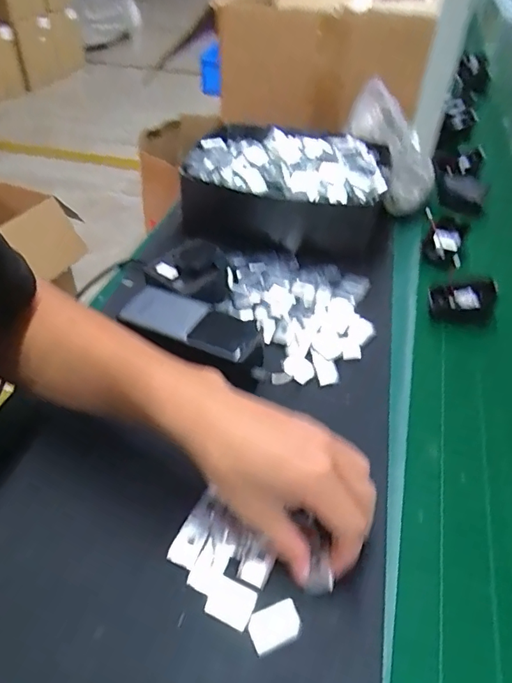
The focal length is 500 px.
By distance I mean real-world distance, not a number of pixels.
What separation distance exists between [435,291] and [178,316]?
310 mm

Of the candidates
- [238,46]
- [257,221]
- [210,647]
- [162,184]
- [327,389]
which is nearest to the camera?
[210,647]

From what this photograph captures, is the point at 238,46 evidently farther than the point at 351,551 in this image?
Yes

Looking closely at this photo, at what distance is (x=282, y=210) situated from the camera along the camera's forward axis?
0.598 meters

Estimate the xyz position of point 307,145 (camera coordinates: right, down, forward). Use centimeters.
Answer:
(7.0, -26.8, 68.8)

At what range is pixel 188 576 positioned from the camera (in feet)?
1.083

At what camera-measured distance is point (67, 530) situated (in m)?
0.343

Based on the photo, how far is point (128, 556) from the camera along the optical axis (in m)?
0.337

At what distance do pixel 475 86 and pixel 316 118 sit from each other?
61.4 centimetres

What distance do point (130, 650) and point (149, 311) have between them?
0.258 meters

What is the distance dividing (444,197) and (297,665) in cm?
67.0

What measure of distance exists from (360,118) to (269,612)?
664 mm

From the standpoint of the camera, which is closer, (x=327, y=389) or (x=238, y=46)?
(x=327, y=389)

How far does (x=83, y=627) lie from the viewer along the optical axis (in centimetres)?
31.3

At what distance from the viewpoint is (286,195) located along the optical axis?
585 mm

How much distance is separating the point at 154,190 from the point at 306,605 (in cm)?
123.4

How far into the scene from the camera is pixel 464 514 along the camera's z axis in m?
0.422

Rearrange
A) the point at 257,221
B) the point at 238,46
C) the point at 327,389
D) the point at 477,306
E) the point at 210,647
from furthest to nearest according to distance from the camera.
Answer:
the point at 238,46, the point at 257,221, the point at 477,306, the point at 327,389, the point at 210,647

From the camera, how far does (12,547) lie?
0.329 m

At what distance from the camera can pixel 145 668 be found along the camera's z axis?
0.299 m

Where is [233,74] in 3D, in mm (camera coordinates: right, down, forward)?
(-51, -597, 1125)

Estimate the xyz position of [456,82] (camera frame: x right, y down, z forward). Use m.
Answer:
(0.526, -0.678, 1.318)

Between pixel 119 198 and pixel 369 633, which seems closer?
pixel 369 633
